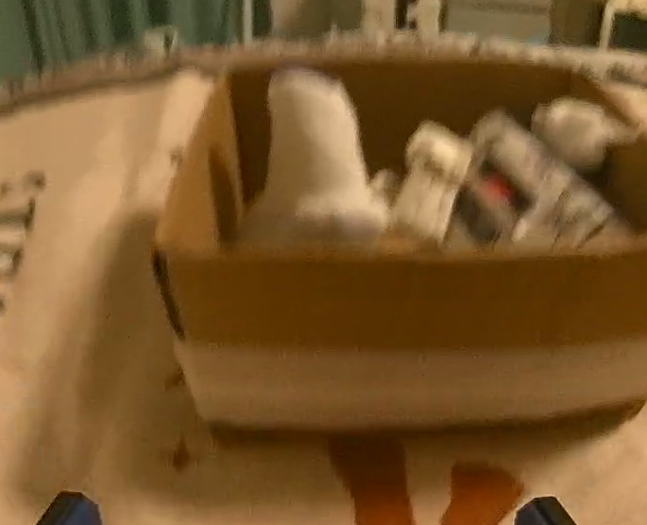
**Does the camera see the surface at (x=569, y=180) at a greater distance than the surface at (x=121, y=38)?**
No.

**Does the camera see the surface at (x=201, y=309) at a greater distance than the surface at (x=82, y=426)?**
No.

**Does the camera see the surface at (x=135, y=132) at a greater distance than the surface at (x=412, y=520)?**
Yes.

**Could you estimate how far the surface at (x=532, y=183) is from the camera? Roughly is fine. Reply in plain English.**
It's about 10 inches away.

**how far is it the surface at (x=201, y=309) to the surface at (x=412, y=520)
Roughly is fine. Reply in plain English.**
Roughly 5 inches in a straight line.

